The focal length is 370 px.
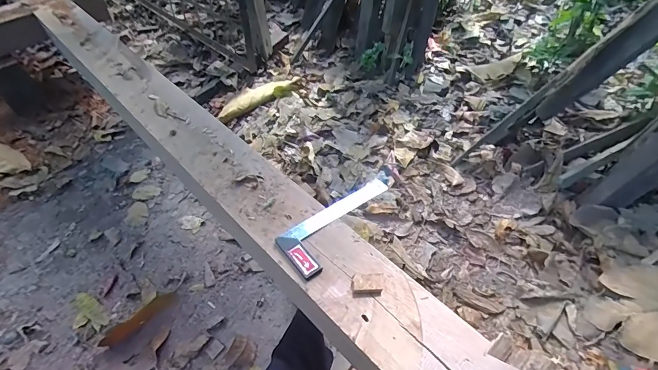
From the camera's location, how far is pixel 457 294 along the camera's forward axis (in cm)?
108.3

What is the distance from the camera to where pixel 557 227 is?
1192 millimetres

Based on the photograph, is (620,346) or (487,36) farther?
(487,36)

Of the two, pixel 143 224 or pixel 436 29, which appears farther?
pixel 436 29

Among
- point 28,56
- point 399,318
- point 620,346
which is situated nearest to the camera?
point 399,318

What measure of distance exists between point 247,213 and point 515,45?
5.377 feet

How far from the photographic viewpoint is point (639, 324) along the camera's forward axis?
984 millimetres

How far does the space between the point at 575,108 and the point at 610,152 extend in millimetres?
335

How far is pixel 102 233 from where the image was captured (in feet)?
4.293

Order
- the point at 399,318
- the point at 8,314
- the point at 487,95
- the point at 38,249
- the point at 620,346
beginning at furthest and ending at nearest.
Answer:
the point at 487,95, the point at 38,249, the point at 8,314, the point at 620,346, the point at 399,318

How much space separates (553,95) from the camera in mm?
1262

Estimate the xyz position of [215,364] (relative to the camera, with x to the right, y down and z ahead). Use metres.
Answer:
(-0.308, 0.488, 0.997)

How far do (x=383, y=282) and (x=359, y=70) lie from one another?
126.7 cm

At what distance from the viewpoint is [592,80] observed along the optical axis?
120.8cm

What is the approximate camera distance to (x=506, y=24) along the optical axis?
193.7 cm

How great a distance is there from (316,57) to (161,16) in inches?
38.26

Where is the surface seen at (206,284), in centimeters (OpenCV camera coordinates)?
(-38.6, 31.4, 115.6)

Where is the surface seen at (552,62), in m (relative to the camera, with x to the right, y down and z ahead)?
(1.013, -0.554, 1.661)

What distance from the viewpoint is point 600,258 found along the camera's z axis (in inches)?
43.13

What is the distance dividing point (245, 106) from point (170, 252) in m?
0.721

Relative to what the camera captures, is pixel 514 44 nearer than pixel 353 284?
No

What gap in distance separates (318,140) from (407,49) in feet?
1.926

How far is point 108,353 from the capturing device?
102.0 cm
